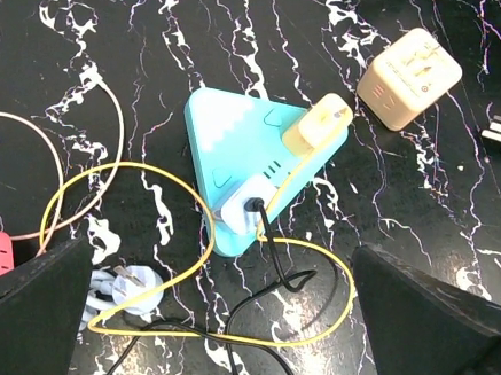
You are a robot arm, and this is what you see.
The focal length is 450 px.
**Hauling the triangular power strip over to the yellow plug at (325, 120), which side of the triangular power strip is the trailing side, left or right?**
left

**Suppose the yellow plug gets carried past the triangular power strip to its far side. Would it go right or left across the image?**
left

